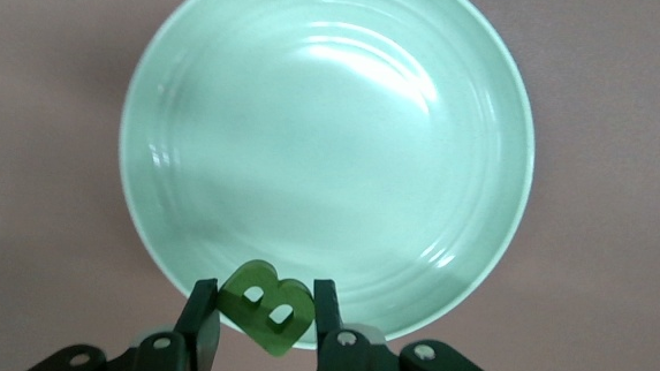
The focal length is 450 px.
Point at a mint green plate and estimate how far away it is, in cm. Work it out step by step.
Position in the image: (325, 139)
Endpoints: (128, 90), (531, 178)
Apparent span = sqrt((531 - 128)^2 + (178 - 90)^2) = 412 px
Real span: about 19.5 cm
Depth = focal length * real span / apparent span = 450 * 19.5 / 412 = 21.3 cm
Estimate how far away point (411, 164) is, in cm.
22.9
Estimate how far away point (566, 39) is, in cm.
21.9
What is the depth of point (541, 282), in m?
0.242
